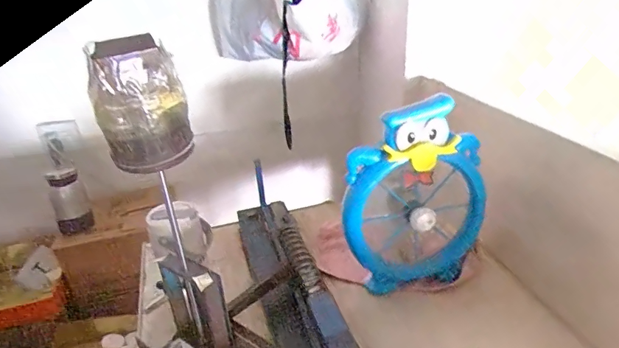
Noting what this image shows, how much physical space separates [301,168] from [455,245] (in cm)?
82.0

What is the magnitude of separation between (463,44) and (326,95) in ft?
1.27

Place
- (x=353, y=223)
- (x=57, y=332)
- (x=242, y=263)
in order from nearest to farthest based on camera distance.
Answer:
(x=353, y=223)
(x=242, y=263)
(x=57, y=332)

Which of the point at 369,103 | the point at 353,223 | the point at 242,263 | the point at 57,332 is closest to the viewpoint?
the point at 353,223

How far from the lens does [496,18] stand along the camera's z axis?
1.21 meters

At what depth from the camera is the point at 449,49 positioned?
1130 mm

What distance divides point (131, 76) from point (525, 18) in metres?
1.29

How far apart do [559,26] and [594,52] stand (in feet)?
0.67

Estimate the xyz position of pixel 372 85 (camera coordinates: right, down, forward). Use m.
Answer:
(0.178, -0.248, 1.248)

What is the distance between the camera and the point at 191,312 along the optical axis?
0.43 meters

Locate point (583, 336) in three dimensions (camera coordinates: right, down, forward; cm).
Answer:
(43.3, 25.7, 70.0)

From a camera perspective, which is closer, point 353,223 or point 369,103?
point 353,223

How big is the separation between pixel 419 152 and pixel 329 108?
0.67 m

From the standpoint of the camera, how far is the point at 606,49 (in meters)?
1.45

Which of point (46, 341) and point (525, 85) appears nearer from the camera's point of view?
point (46, 341)

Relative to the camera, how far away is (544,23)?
131.9 centimetres

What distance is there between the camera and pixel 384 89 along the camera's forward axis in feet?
4.19

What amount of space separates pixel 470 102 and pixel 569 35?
0.87 m

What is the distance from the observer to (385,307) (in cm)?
74.3

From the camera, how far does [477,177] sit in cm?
69.2

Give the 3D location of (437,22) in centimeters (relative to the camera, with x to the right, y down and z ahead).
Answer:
(29.7, -35.2, 102.8)

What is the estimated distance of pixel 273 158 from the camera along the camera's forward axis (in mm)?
1444

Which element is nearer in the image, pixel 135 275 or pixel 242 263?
pixel 242 263
